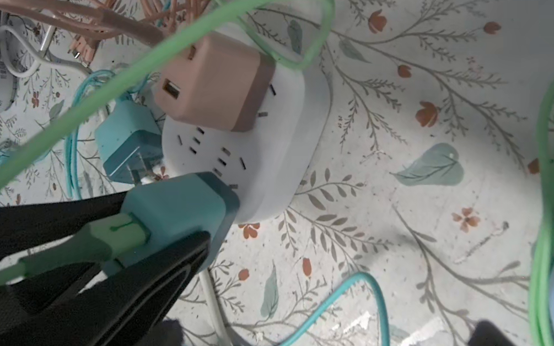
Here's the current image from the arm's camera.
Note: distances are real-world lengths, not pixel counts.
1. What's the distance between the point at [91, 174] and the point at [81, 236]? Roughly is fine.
251 millimetres.
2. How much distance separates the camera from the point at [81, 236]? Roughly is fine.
138 millimetres.
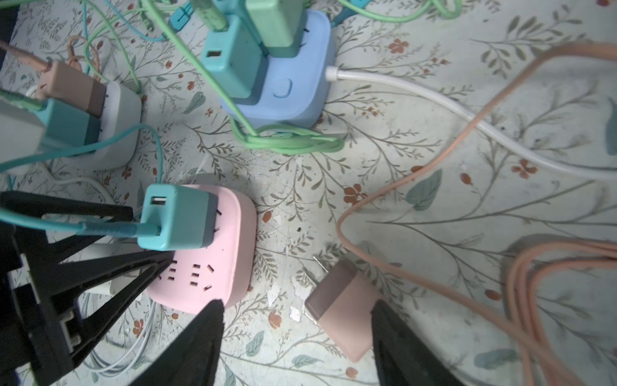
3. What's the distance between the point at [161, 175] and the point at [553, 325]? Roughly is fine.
342 millimetres.
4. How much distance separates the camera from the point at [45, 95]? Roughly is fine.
220 millimetres.
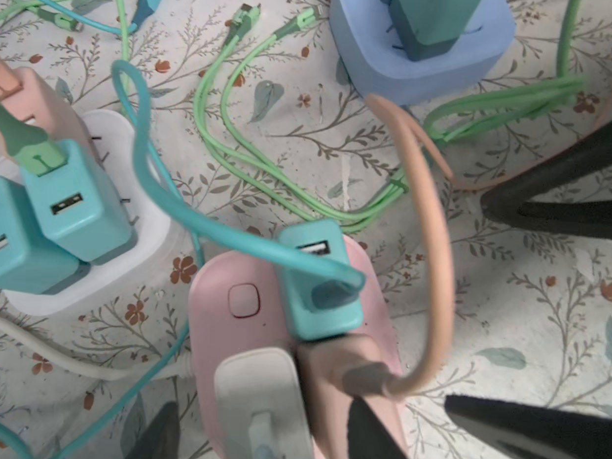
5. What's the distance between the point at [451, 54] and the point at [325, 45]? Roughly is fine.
84 millimetres.
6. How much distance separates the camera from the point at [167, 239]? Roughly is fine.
173 millimetres.
